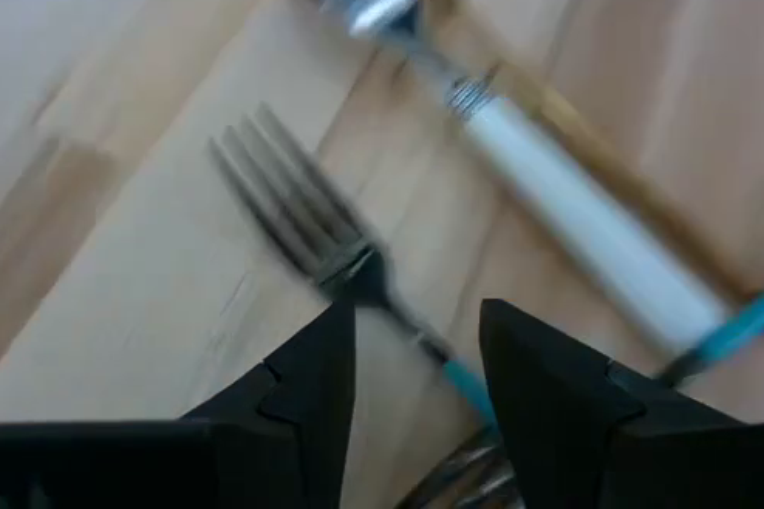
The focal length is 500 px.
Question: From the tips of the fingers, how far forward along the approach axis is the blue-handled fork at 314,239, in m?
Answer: About 0.027 m.

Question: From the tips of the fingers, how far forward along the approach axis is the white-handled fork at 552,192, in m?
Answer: About 0.029 m.

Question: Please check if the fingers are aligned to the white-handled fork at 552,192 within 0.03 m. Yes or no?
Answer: no

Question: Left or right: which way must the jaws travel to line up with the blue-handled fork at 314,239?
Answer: That's left.

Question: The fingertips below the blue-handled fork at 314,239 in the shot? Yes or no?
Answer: Yes.

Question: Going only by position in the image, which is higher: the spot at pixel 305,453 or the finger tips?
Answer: The finger tips are higher in the image.

